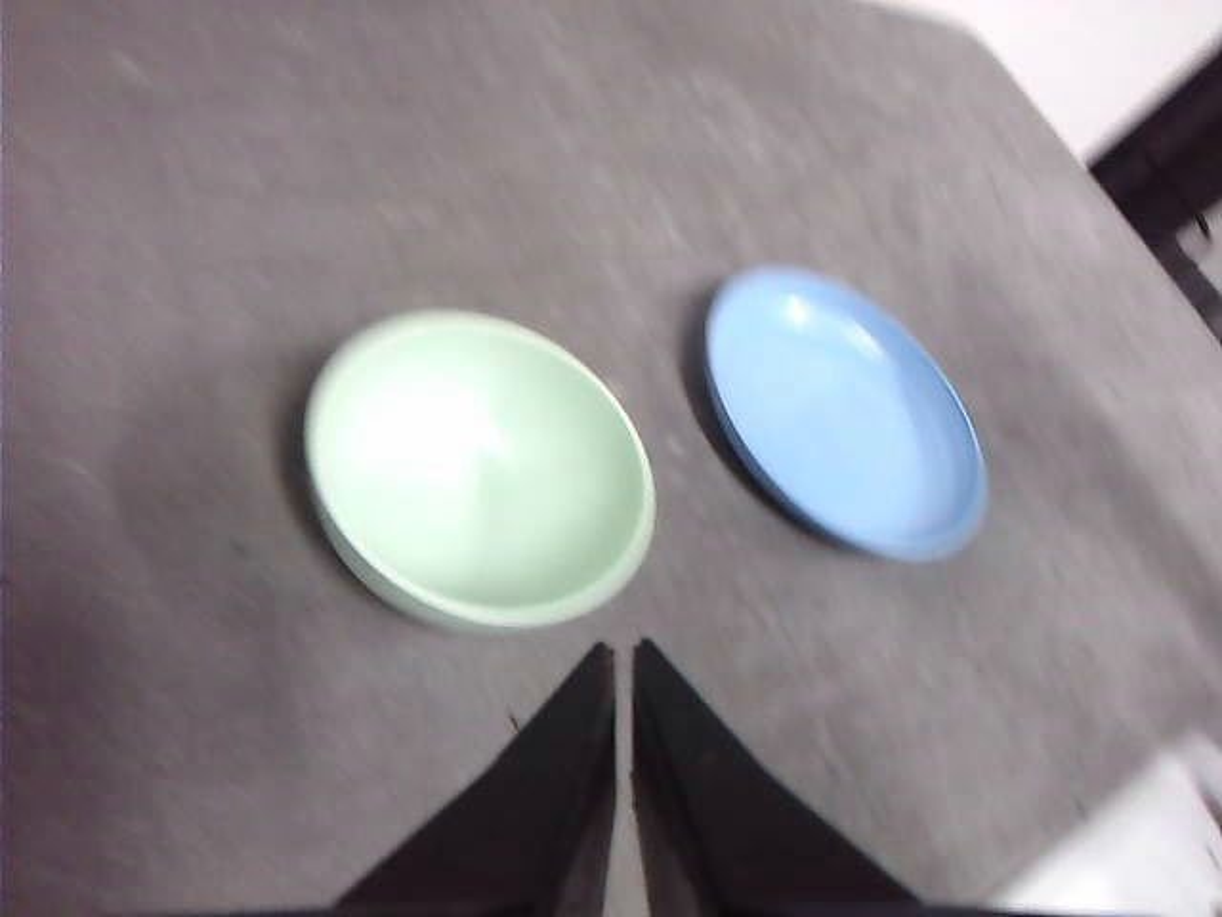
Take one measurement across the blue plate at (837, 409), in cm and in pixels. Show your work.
Physical span ≈ 20.0 cm
Edge pixels: (719, 293), (966, 540)
Span in pixels = √((966 - 719)² + (540 - 293)²) = 349 px
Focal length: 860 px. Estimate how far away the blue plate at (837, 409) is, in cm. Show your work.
Depth = focal length × physical span / span in pixels = 860 × 20.0 / 349 = 49.3 cm
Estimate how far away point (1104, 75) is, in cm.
114.5
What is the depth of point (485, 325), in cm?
36.4
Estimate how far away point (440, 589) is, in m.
0.335
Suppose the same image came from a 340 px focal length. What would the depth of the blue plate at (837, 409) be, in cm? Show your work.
Depth = focal length × physical span / span in pixels = 340 × 20.0 / 349 = 19.5 cm
